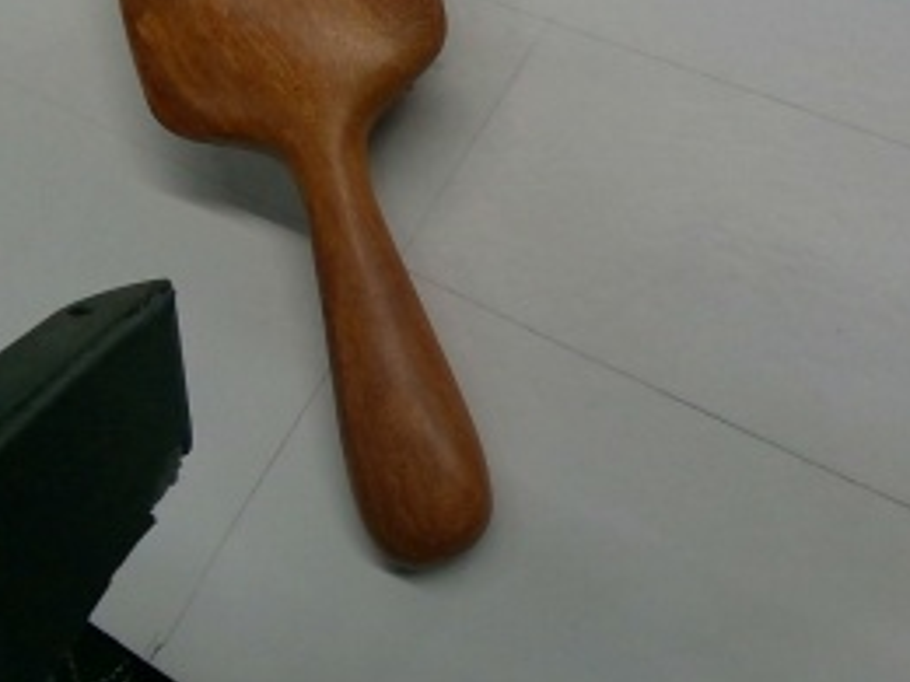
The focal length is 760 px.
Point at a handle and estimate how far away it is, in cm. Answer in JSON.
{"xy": [411, 449], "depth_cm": 16.4}
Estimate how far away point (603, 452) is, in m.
0.18
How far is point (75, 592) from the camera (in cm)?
6.9
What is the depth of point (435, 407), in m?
0.17
